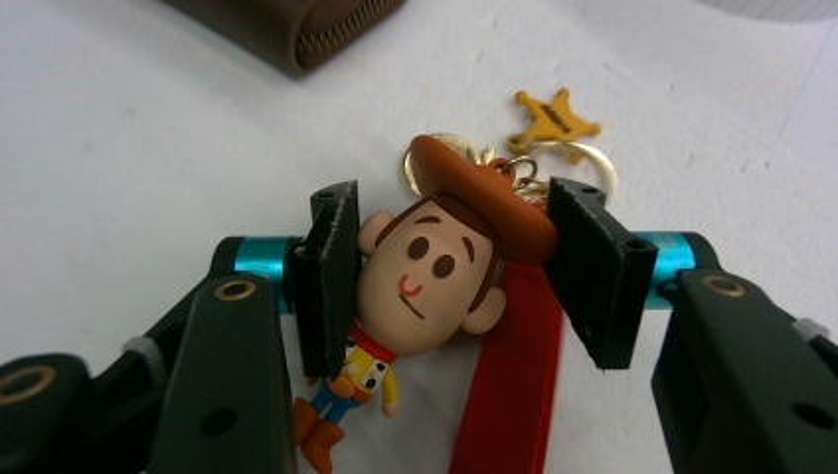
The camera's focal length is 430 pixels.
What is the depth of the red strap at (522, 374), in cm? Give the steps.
Real span ≈ 1.8 cm
Edge pixels: (477, 366), (554, 381)
Span in the image = √((554 - 477)² + (381 - 366)²) = 78 px
Depth = focal length × real span / span in the image = 430 × 1.8 / 78 = 9.9 cm
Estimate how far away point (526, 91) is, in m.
0.145
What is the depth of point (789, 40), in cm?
17.8
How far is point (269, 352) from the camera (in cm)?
5.0
